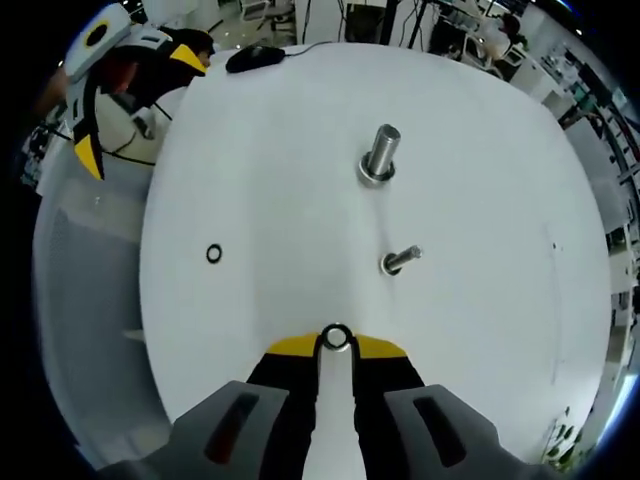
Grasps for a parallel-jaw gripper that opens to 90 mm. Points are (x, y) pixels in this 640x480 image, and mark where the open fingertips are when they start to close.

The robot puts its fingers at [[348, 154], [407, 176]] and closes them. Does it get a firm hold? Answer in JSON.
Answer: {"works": true}

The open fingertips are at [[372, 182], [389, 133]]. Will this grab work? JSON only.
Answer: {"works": true}

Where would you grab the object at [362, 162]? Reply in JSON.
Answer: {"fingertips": [[359, 147], [403, 165]]}

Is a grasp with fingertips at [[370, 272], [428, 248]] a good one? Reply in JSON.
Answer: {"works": true}

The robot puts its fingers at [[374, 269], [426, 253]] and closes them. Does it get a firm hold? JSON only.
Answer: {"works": true}

